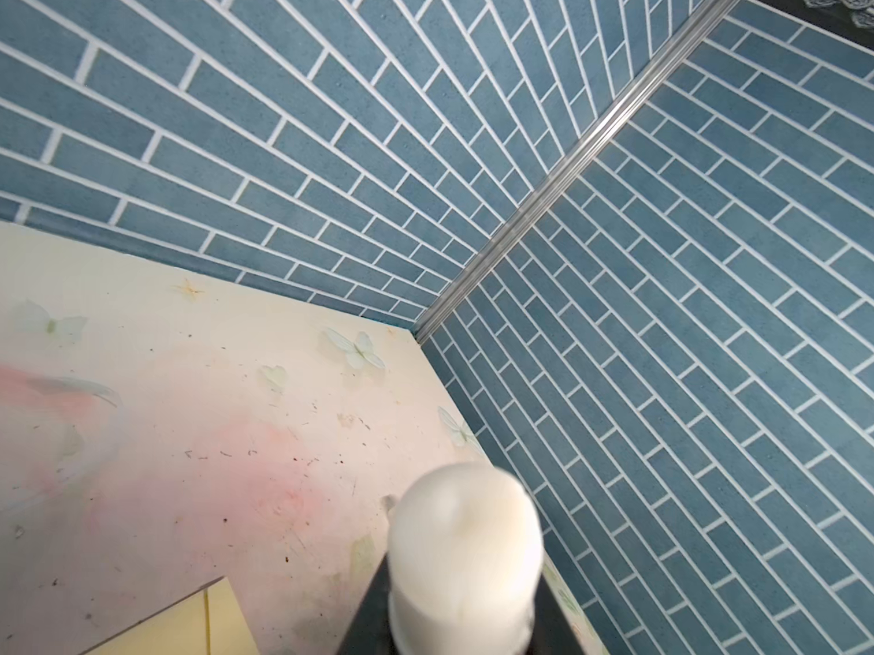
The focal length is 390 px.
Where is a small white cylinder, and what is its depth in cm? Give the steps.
Position in the image: (464, 523)
Edges: (388, 558), (542, 558)
Size in pixels = 542 − 388 = 154 px
Real size ≈ 2.7 cm
Distance from the camera = focal length × real size / size in pixels = 390 × 2.7 / 154 = 6.8 cm
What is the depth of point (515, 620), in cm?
6.5
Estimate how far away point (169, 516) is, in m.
0.293
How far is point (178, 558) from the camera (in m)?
0.279
